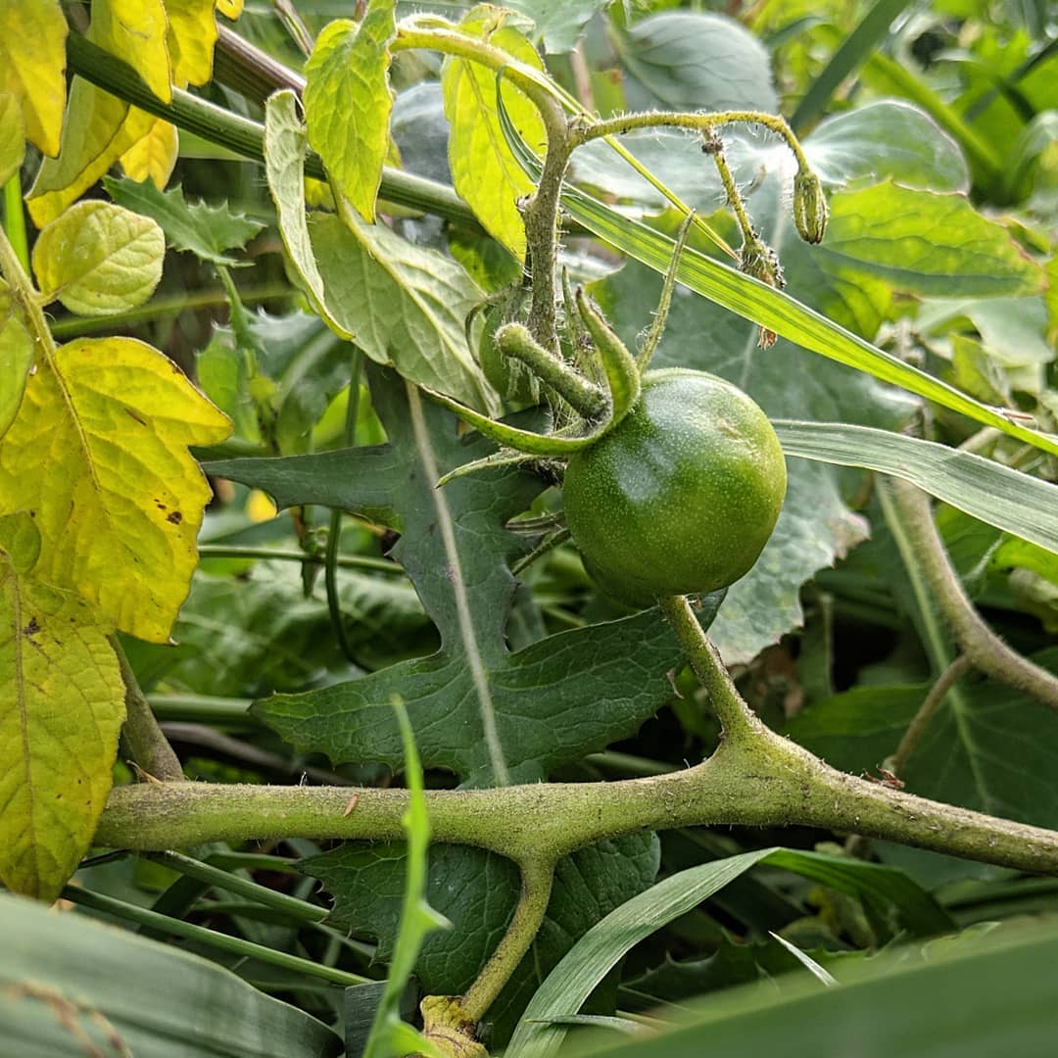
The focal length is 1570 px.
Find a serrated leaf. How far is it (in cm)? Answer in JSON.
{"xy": [467, 632], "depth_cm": 28.9}
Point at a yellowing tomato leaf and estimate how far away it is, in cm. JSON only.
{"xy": [486, 134], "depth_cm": 28.1}
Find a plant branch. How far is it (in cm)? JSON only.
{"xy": [513, 937], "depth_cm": 24.9}
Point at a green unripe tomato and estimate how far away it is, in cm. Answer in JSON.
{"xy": [677, 489], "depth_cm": 23.6}
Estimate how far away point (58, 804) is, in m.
0.242
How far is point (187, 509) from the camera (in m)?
0.260
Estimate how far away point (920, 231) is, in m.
0.331
